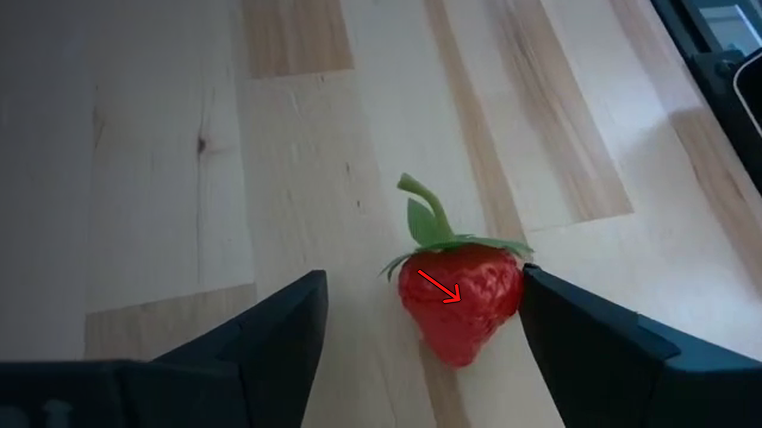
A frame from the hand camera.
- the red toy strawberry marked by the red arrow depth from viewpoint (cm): 9
